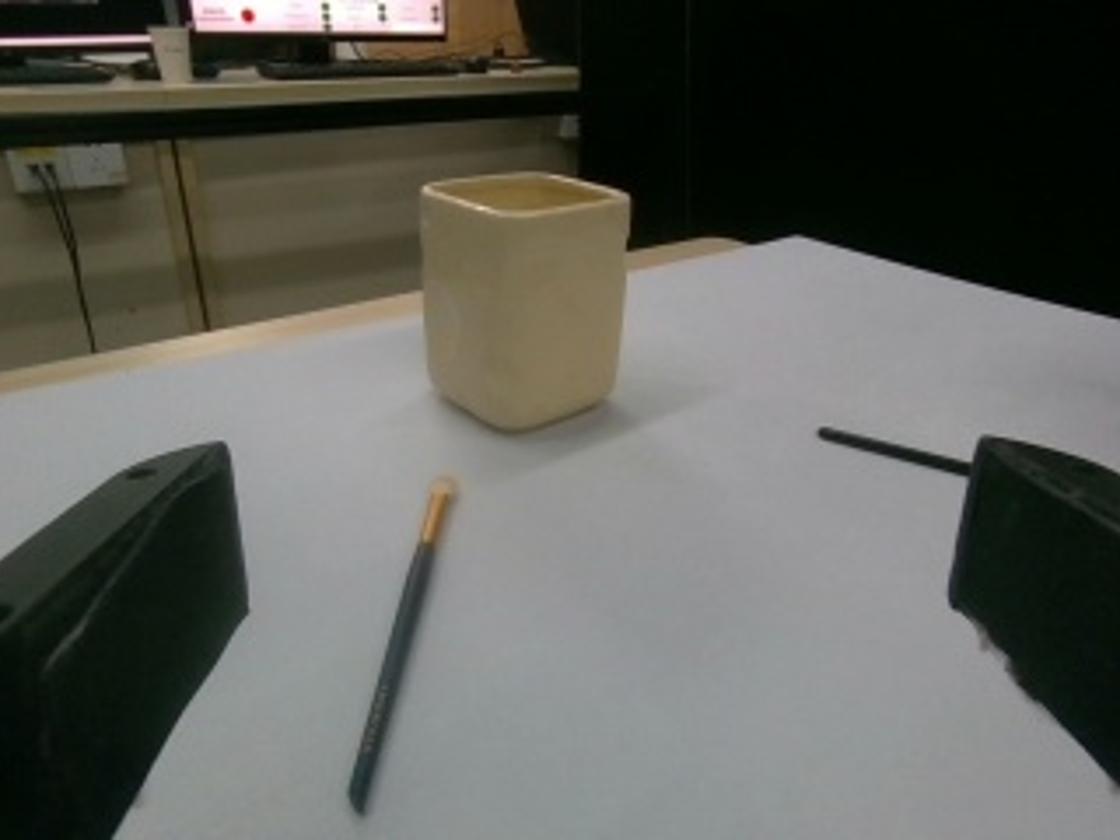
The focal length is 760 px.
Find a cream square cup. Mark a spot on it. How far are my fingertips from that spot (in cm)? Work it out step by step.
Where the fingertips would meet: at (591, 464), depth ≈ 11.2 cm
Cream square cup: at (526, 299), depth ≈ 33.6 cm
Forward = object depth - fingertip depth = 33.6 - 11.2 = 22.4 cm
Right of the fingertips ≈ -0.7 cm
Down from the fingertips ≈ -6.0 cm
Straight-line distance = √(forward² + right² + down²) = √(22.4² + (-0.7)² + (-6.0)²) = 23.2 cm
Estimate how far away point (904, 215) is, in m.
1.116
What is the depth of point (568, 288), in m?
0.347
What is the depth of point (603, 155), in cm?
148.6
